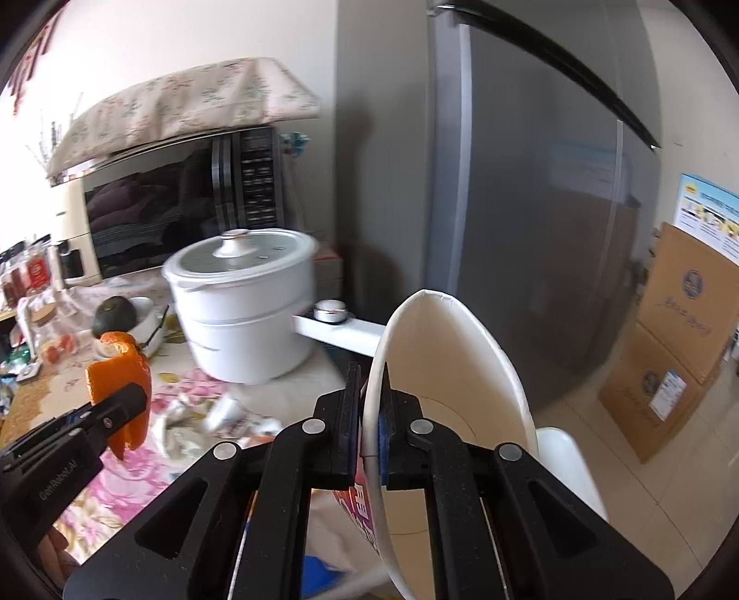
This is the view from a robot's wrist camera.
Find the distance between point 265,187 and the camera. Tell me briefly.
Point 265,187 is at a depth of 481mm.
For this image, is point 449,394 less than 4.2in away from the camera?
No.
